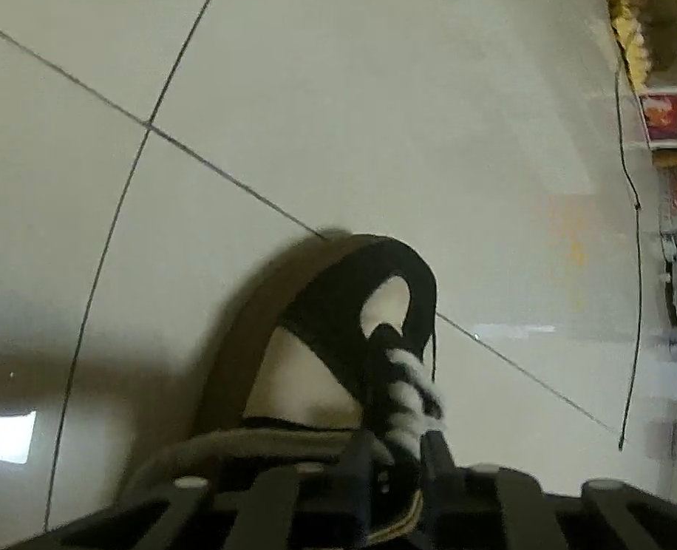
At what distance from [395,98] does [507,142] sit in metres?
0.194

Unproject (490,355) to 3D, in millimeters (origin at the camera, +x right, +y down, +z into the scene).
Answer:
(123, 66, 436)

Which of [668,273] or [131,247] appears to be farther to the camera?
[668,273]

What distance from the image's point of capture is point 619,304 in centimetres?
97.7

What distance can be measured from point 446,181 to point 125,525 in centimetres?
34.0

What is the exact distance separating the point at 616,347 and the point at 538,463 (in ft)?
1.646

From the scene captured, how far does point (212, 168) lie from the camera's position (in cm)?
21.7

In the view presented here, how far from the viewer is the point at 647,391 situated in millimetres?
1389

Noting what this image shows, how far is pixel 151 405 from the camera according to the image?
190 mm

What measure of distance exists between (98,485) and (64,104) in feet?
0.422

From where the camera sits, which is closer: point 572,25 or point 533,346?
point 533,346

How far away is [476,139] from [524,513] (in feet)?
1.254

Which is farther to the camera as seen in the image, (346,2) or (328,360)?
(346,2)

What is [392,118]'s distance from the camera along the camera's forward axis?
1.065ft

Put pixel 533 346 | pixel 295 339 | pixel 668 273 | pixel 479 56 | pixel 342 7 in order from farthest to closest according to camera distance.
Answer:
pixel 668 273, pixel 533 346, pixel 479 56, pixel 342 7, pixel 295 339

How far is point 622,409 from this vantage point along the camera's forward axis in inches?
40.38

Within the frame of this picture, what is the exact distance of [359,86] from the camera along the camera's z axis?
11.80 inches

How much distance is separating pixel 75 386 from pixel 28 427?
0.072 ft

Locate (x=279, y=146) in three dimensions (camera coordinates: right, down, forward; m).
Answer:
(-0.027, -0.059, 0.248)

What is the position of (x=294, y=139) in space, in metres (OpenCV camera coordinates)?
(-0.021, -0.064, 0.256)

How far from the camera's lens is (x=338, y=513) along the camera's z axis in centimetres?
9.0

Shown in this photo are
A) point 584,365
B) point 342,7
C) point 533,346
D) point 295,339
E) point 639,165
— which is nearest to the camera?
point 295,339

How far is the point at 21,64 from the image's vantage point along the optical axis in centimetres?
15.0
